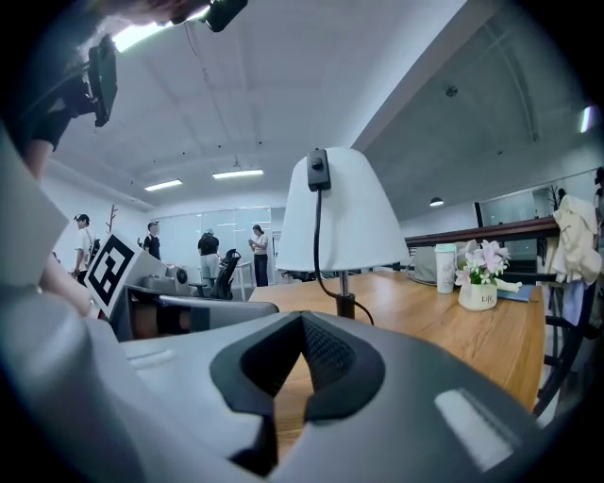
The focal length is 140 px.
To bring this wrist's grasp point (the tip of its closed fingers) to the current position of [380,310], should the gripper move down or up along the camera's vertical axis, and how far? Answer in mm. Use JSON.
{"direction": "down", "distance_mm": 162}

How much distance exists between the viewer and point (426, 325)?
25.4 cm

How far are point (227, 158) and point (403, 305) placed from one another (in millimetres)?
4476

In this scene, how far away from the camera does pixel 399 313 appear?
34.8 centimetres

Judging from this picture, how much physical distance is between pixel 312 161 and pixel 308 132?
3539 millimetres

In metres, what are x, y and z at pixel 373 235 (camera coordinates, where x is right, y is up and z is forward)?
(0.072, 0.007, 0.137)

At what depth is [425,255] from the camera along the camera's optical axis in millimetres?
584

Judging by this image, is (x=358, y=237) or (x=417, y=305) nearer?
(x=358, y=237)

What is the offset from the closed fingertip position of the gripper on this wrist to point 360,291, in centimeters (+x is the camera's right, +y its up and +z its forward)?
(26.4, -17.1, 48.9)

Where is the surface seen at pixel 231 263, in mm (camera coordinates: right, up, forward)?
(-935, -287, 1763)

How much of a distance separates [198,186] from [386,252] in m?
5.596

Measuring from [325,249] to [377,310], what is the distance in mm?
391

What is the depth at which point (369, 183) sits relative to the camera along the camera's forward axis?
0.508 feet

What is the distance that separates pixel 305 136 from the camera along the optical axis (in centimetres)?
288.3

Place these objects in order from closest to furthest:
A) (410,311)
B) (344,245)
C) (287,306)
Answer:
(344,245) → (410,311) → (287,306)

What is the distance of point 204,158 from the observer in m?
3.110

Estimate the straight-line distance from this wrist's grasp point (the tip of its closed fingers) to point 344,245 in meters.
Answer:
0.075

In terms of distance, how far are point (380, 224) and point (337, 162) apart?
90mm

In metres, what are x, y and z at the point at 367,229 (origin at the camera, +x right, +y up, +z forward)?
(0.066, 0.012, 0.138)

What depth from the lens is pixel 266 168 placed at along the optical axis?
3918 millimetres

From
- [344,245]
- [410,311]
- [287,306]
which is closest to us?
[344,245]

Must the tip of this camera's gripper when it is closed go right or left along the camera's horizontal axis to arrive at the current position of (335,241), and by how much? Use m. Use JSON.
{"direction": "right", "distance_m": 0.040}

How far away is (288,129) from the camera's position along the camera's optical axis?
105.04 inches

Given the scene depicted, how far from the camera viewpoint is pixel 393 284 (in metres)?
0.623

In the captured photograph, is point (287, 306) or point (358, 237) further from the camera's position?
point (287, 306)

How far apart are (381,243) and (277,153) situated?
13.415ft

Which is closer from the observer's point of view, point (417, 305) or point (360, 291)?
point (417, 305)
